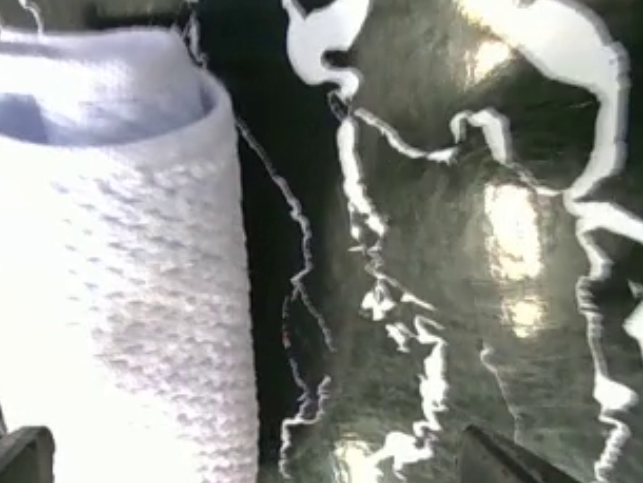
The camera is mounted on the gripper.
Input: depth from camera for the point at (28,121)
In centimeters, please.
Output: 15.8 centimetres
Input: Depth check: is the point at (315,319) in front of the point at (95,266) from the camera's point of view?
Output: no
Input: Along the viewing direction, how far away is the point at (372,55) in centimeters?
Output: 16.7 centimetres
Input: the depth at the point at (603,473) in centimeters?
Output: 17.8 centimetres
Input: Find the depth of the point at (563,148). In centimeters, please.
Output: 15.5 centimetres
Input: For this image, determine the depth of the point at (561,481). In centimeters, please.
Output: 11.3 centimetres
